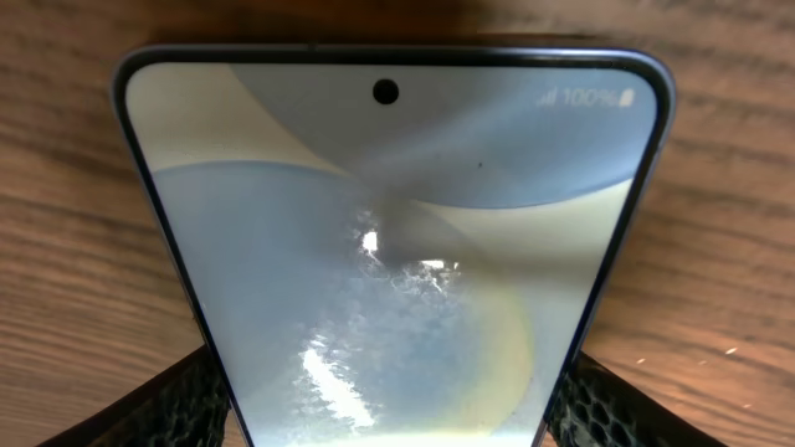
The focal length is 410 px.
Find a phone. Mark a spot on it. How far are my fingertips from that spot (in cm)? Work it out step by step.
Where the fingertips would meet: at (394, 367), depth: about 9.5 cm
Phone: at (395, 186), depth: about 6.3 cm
Ahead = object depth - fingertip depth = 6.3 - 9.5 = -3.2 cm
Right of the fingertips: about 0.1 cm
Down from the fingertips: about -4.0 cm
Total distance = sqrt(ahead^2 + right^2 + down^2) = sqrt((-3.2)^2 + 0.1^2 + (-4.0)^2) = 5.1 cm
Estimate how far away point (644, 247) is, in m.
0.077
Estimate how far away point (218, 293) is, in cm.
7.5
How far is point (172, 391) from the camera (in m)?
0.070
